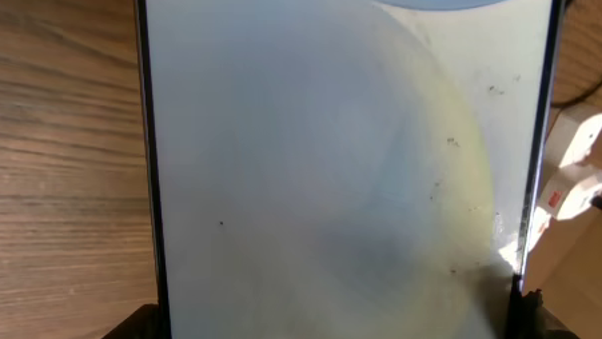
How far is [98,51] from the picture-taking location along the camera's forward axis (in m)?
0.169

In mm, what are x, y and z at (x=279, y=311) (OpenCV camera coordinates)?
(-4, 28, 87)

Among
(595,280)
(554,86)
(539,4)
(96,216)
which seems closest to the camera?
(539,4)

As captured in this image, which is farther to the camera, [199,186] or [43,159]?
[43,159]

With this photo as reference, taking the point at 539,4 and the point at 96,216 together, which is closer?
the point at 539,4

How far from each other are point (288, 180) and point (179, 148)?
0.020 meters

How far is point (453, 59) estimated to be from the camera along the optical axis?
0.245 ft

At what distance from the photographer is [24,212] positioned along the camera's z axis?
190 mm

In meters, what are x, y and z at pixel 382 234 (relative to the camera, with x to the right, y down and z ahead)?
(0.016, 0.012, 0.083)

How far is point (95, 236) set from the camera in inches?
8.44

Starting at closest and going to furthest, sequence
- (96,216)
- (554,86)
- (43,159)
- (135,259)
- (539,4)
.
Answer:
(539,4) < (43,159) < (96,216) < (135,259) < (554,86)

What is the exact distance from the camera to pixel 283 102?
0.076 metres

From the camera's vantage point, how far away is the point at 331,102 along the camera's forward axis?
0.076 meters

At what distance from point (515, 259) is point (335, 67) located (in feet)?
0.169

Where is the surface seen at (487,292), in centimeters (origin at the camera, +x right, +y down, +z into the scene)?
(3.8, 2.5, 8.5)

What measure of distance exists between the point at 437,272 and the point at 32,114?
0.160 meters

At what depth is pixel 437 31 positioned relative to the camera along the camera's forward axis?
0.242 ft

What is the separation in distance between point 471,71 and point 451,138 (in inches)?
0.48

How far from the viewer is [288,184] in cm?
8.0

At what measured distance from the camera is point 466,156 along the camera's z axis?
7.9 cm

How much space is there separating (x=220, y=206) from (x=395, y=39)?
0.043m

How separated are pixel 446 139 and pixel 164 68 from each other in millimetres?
50

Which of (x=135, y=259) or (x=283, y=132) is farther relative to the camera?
(x=135, y=259)
